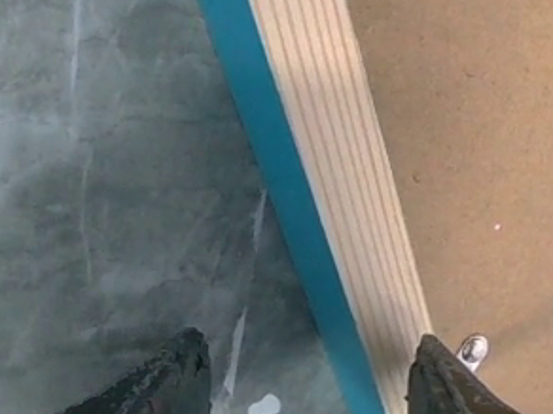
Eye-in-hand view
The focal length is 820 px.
**Please report the distance between the lens and pixel (x=2, y=284). No need to be exact. Say it as you would aloud.**
Thirteen centimetres

**How far is pixel (x=548, y=108) from where the picture was taken? No need to be exact. Say it as you would aloud.**
Sixteen centimetres

**How far is pixel (x=67, y=312) from me, looking through this camera? No need to be exact. Say it as you would aloud.**
Fourteen centimetres

